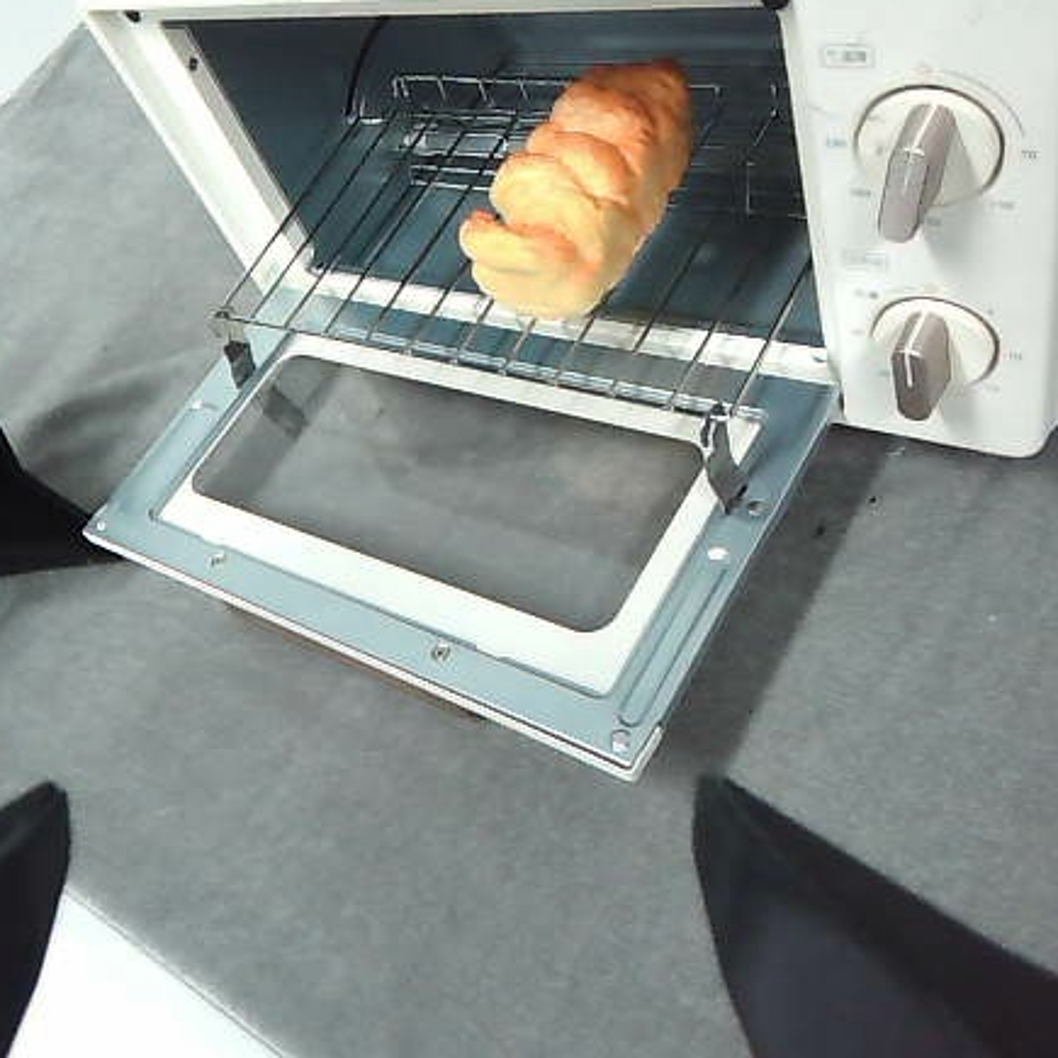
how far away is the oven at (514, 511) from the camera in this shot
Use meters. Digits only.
0.475
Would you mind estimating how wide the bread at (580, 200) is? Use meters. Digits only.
0.056
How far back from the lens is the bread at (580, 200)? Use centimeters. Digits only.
38.4
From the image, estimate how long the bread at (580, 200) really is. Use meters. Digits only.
0.108
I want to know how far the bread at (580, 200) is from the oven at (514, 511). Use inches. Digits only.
5.5
